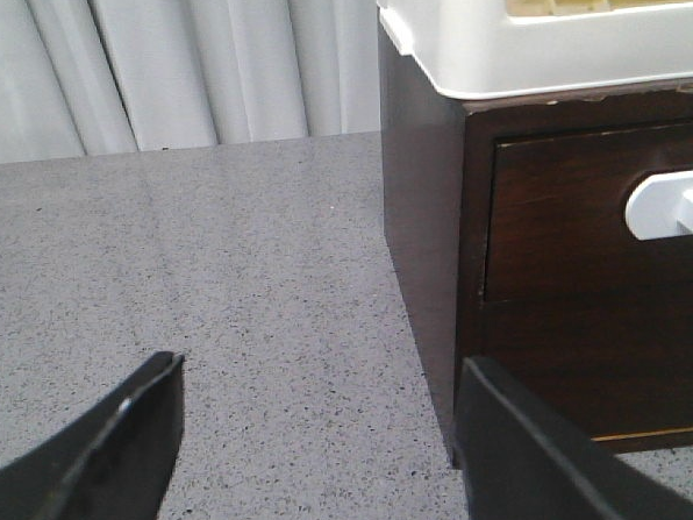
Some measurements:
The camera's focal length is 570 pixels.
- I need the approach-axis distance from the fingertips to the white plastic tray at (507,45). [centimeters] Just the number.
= 12.3
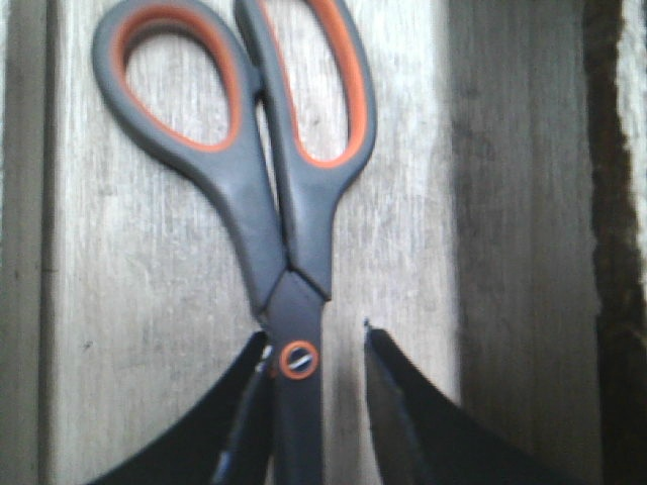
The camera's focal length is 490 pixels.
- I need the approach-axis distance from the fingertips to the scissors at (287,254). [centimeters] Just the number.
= 3.3
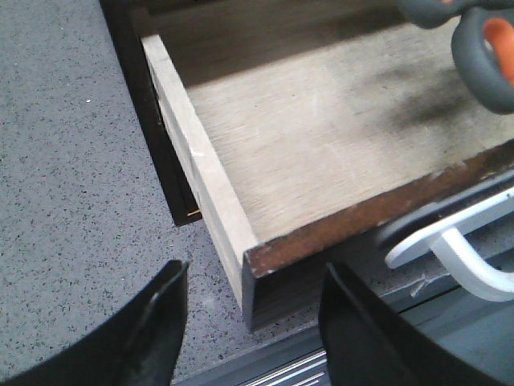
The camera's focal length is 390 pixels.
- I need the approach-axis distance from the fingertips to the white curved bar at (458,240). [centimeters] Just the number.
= 3.5
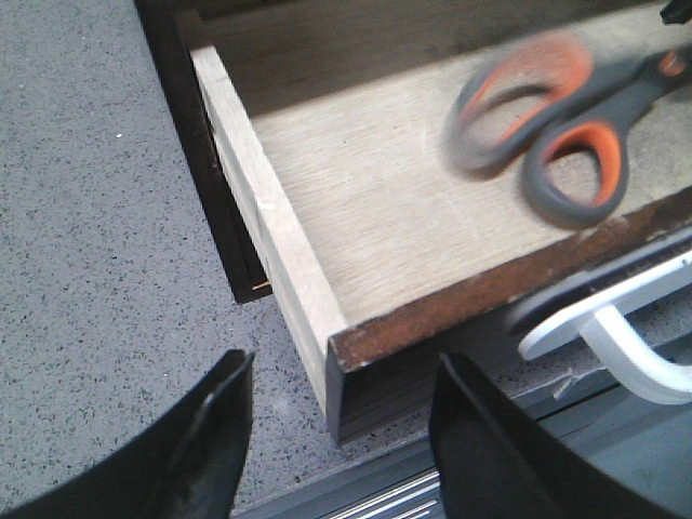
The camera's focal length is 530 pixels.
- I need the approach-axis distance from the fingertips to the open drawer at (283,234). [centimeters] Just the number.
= 4.7
